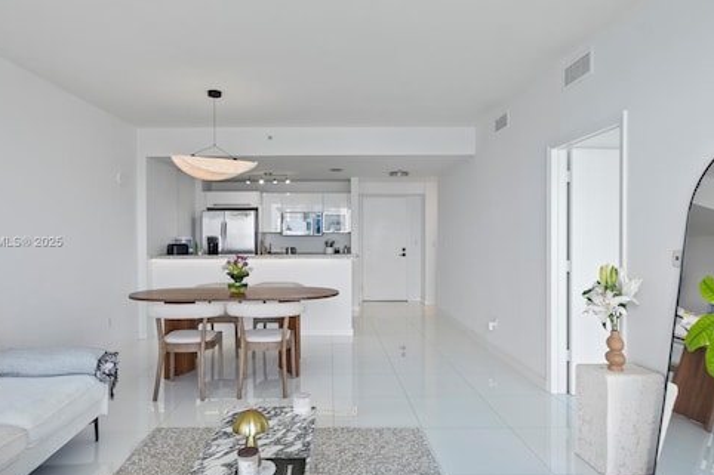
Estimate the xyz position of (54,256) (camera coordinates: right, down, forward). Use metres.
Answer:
(-2.69, 0.17, 4.11)

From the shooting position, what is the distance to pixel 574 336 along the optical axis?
3892 mm

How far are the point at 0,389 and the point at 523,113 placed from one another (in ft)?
14.7

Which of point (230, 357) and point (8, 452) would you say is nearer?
point (8, 452)

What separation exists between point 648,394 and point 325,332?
166 inches

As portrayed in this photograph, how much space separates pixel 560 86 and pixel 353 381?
120 inches

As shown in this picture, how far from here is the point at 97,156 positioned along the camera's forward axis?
16.1ft

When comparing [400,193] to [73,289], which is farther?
[400,193]

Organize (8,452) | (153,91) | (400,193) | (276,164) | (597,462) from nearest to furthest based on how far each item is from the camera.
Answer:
(8,452) → (597,462) → (153,91) → (276,164) → (400,193)

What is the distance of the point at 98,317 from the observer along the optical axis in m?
4.83

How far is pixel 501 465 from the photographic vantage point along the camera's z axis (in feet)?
8.82

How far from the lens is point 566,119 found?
3677 mm

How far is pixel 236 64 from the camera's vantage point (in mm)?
3741

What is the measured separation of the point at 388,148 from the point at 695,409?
4445 mm

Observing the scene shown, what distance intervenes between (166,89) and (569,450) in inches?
170

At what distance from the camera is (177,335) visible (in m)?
3.95

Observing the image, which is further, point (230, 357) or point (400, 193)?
point (400, 193)

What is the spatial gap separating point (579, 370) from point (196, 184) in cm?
661

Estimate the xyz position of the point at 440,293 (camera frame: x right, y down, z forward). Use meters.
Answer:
(1.43, 0.97, 8.09)

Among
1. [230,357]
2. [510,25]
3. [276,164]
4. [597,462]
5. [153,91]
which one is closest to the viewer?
[597,462]

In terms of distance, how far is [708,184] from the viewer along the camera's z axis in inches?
89.4

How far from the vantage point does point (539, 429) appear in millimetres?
3202

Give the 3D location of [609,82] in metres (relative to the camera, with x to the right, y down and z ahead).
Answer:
(1.65, -1.01, 3.12)
